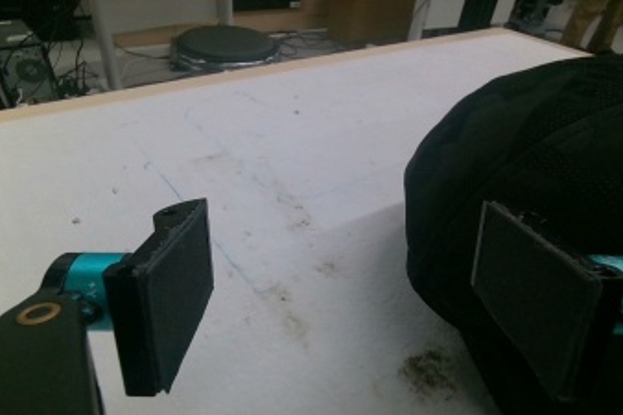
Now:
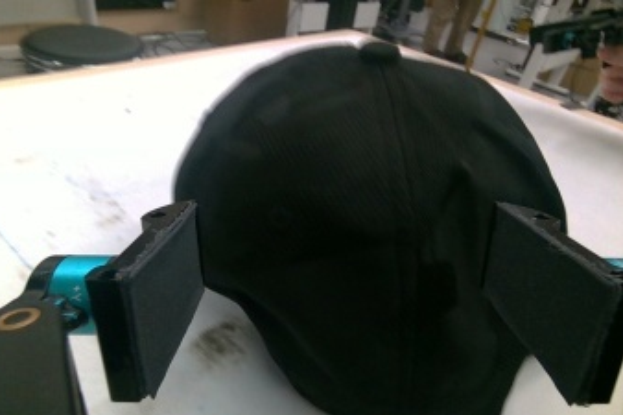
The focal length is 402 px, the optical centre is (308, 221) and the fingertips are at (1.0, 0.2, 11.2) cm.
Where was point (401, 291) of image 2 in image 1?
out of view
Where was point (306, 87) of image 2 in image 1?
[606, 108]
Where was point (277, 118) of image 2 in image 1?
[579, 146]
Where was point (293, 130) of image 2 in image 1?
[607, 160]
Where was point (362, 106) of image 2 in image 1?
out of view
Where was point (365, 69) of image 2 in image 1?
out of view
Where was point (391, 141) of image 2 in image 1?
out of view
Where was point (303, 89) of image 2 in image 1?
[601, 110]
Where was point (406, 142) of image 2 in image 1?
out of view
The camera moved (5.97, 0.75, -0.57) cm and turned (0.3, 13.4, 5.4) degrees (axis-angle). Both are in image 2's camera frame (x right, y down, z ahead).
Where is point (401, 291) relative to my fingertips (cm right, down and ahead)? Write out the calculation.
Match in image 1: out of view, so can't triangulate
Estimated depth ≈ 13.8 cm
Right of the camera = (x − centre x) × depth / focal length = (401 − 308) × 13.8 / 402 = 3.2 cm
Down from the camera = (y − centre y) × depth / focal length = (291 − 221) × 13.8 / 402 = 2.4 cm
Offset = (right, down, depth) − fingertips = (3.2, 2.4, 13.8) − (1.0, 0.2, 11.2) = (2.2, 2.2, 2.6) cm
Would the fingertips close on that exact spot? no
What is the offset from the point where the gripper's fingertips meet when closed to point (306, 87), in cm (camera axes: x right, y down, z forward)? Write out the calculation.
Match in image 1: (606, 108)
Lens distortion: small
With the camera's turn undone = (606, 108) rotated by (-0.3, -13.4, -5.4) degrees = (470, 104)
Parallax in x = 470 − 306 = 164 px
Pixels from centre = 470 − 308 = 162 px
Depth = (focal length × move right − pixels from centre × move ahead) / parallax = (402 × 5.97 − 162 × (-0.57)) / 164 = (2399.94 − (-92.34)) / 164 = 2492.28 / 164 = 15.2 cm
Right of the camera = (x − centre x) × depth / focal length = (306 − 308) × 15.2 / 402 = -0.1 cm
Down from the camera = (y − centre y) × depth / focal length = (87 − 221) × 15.2 / 402 = -5.1 cm
Offset = (right, down, depth) − fingertips = (-0.1, -5.1, 15.2) − (1.0, 0.2, 11.2) = (-1.1, -5.3, 4.0) cm
Would the fingertips close on that exact spot? no
